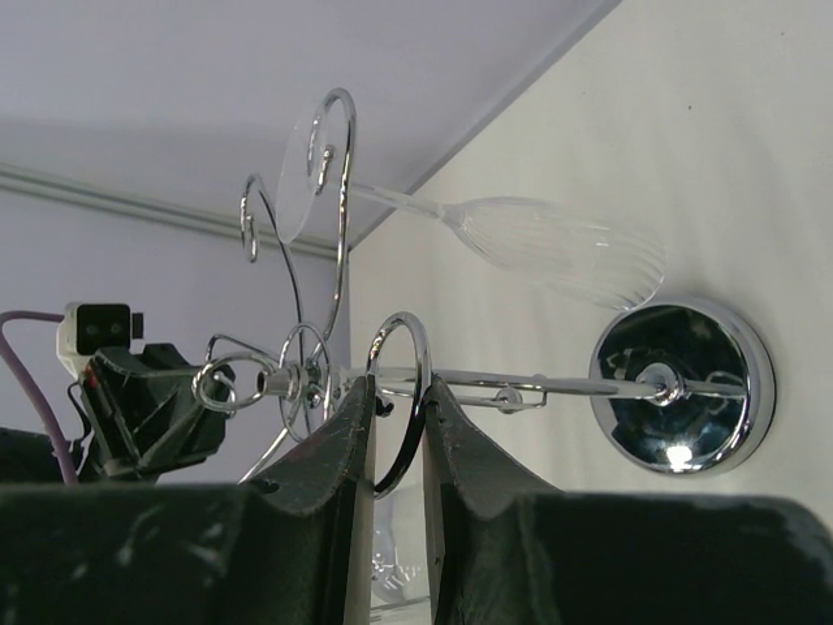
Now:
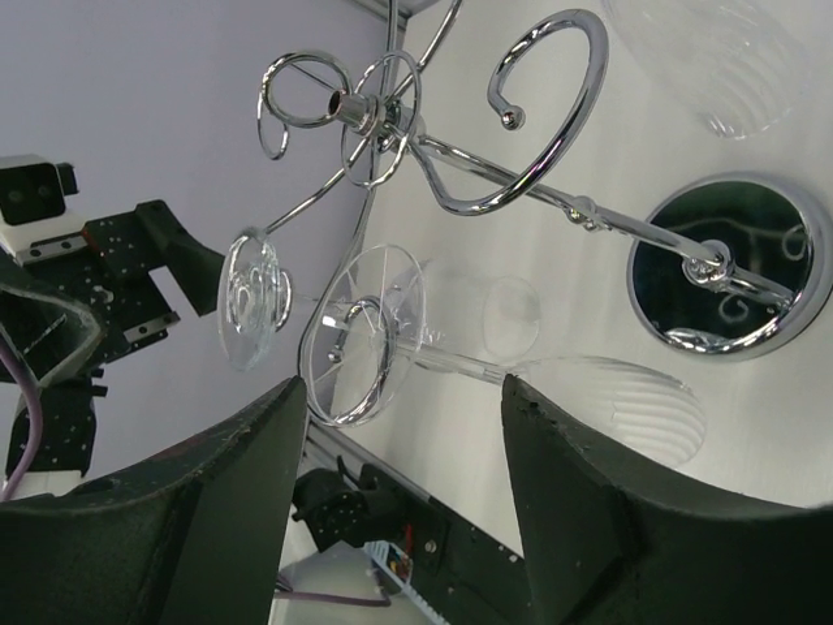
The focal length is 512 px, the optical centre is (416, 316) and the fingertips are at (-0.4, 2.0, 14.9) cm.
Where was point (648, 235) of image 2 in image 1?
[589, 390]
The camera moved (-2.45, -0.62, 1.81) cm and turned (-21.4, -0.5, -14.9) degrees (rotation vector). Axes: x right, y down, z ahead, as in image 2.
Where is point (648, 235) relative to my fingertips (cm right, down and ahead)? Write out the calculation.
Same point in image 1: (589, 390)
Lens distortion: small
Corrected for the turn = (589, 390) rotated by (21.4, 0.5, 14.9) degrees = (594, 242)
Parallax in x = 594 − 648 = -54 px
Pixels from centre = 594 − 416 = 178 px
Depth = (focal length × move right − pixels from centre × move ahead) / parallax = (512 × (-2.45) − 178 × 1.81) / (-54) = (-1254.4 − 322.18) / (-54) = -1576.58 / (-54) = 29.2 cm
Right of the camera = (x − centre x) × depth / focal length = (648 − 416) × 29.2 / 512 = 13.2 cm
Down from the camera = (y − centre y) × depth / focal length = (235 − 316) × 29.2 / 512 = -4.6 cm
Offset = (right, down, depth) − fingertips = (13.2, -4.6, 29.2) − (-0.4, 2.0, 14.9) = (13.6, -6.6, 14.3) cm
Would the fingertips close on that exact spot? no
